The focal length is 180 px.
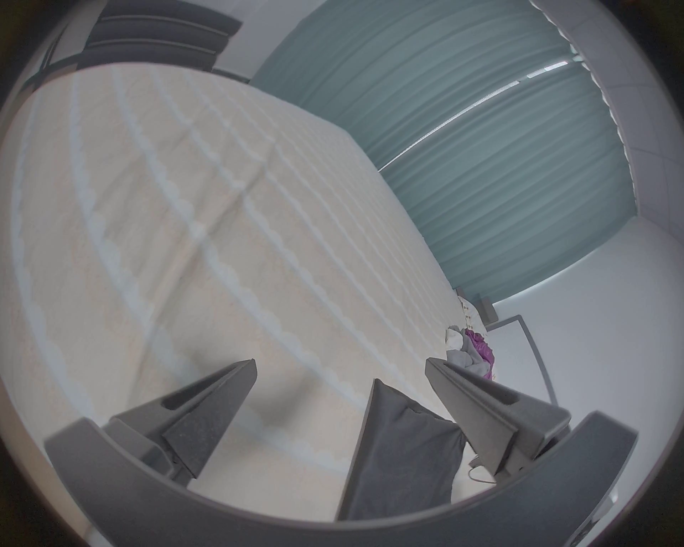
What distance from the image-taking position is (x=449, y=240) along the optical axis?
56.99 inches

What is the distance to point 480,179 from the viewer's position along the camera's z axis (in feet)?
3.666

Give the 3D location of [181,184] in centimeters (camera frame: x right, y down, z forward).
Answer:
(-16.2, -9.1, 13.8)

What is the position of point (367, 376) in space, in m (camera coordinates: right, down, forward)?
(0.034, 0.135, 0.223)

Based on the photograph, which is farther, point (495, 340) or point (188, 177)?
point (495, 340)

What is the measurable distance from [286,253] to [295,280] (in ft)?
0.115

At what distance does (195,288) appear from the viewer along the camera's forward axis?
0.123 meters

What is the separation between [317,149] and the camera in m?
0.452

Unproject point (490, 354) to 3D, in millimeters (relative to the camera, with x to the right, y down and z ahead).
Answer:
(563, 307, 546)

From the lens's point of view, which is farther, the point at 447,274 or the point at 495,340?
the point at 447,274

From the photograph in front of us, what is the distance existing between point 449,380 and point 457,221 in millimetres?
1647

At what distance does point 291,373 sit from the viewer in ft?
0.506

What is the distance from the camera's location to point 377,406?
0.635 ft

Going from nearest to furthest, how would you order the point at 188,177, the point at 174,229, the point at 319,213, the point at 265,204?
the point at 174,229, the point at 188,177, the point at 265,204, the point at 319,213

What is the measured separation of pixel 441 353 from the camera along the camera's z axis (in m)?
0.473

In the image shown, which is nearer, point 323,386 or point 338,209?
point 323,386

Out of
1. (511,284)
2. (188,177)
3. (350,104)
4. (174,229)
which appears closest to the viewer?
(174,229)

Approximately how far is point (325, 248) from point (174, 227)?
19.4 cm

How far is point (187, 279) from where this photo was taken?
12.0cm

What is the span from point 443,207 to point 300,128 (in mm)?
1302

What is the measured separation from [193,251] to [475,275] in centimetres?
196.3

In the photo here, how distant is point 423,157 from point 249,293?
155.8 cm

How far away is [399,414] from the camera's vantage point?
20.8cm
